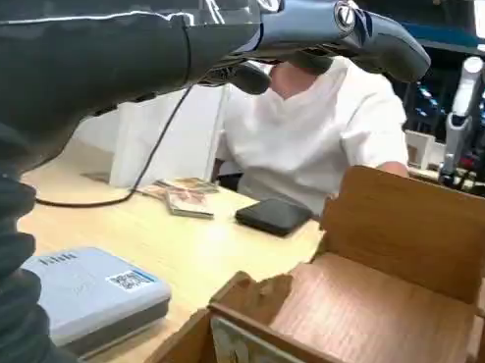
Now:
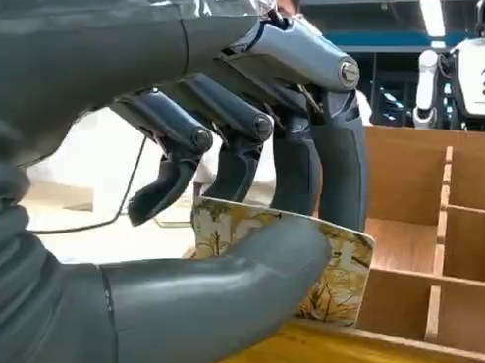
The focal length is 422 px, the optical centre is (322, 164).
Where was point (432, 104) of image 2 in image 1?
[468, 112]
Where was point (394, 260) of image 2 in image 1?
[413, 341]
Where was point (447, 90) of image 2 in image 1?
out of view
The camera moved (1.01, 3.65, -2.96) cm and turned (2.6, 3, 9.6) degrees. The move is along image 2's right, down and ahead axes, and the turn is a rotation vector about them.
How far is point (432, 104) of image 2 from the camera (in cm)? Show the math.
Same point in image 1: (468, 112)
Lens distortion: small
With the camera's turn undone = (468, 112) rotated by (-2.6, -3, -9.6) degrees = (434, 111)
Shift in y = 111 - 104 = 7 px, too small to triangulate
Estimated depth: about 220.6 cm
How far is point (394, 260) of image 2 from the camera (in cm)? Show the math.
Same point in image 1: (413, 341)
Lens distortion: small
With the camera's turn undone = (413, 341) rotated by (-2.6, -3, -9.6) degrees = (422, 346)
Shift in y = 346 - 260 = 86 px
Pixels from centre = 346 - 164 = 182 px
Depth = (focal length * move down - pixels from centre * move ahead) / shift = (422 * 3.65 - 182 * (-2.96)) / 86 = (1540.3 - (-538.72)) / 86 = 2079.02 / 86 = 24.2 cm
